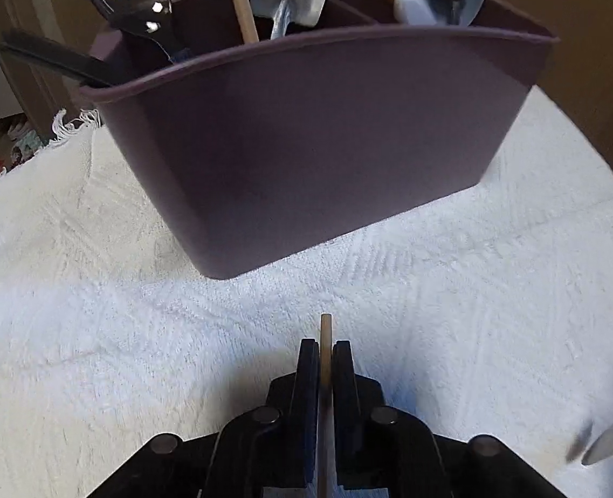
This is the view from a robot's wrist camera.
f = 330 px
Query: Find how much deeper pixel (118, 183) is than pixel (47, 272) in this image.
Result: 3.2 cm
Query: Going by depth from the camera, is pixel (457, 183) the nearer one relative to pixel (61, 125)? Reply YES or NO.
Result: YES
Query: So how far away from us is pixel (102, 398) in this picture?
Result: 11.9 cm
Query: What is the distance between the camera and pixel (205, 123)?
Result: 8.0 cm
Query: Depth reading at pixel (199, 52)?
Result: 12.1 cm
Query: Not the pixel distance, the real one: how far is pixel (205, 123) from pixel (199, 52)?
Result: 7.0 cm
